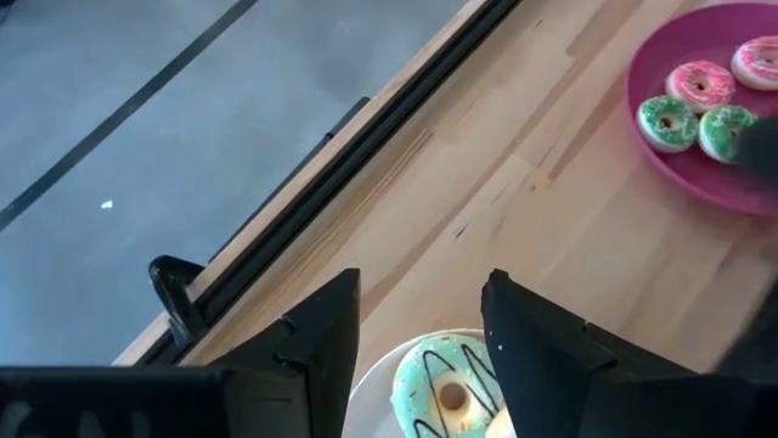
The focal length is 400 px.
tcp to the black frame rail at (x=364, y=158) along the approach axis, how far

about 27.3 cm

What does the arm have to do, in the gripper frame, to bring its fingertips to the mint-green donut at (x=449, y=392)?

2.8 cm right, 14.3 cm down, 11.4 cm forward

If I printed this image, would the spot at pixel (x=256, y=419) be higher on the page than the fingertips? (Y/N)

N

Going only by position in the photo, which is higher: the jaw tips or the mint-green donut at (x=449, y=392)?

the jaw tips

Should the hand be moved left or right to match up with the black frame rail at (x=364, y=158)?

left

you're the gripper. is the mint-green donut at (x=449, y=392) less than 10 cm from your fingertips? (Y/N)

N

